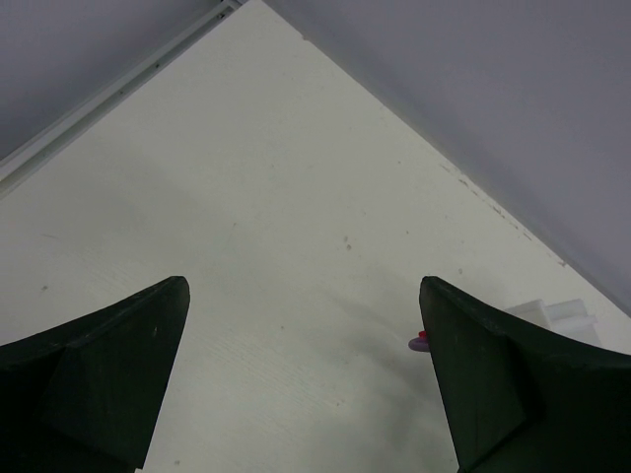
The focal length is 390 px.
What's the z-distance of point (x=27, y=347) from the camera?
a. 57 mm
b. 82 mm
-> b. 82 mm
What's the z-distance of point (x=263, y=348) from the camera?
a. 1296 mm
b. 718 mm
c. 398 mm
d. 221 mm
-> c. 398 mm
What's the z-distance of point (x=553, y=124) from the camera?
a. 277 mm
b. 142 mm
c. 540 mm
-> c. 540 mm
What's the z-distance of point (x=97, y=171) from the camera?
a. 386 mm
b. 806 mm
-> a. 386 mm
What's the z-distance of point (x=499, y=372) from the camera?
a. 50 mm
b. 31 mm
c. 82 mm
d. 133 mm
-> c. 82 mm
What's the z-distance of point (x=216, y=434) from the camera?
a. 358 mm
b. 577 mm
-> a. 358 mm
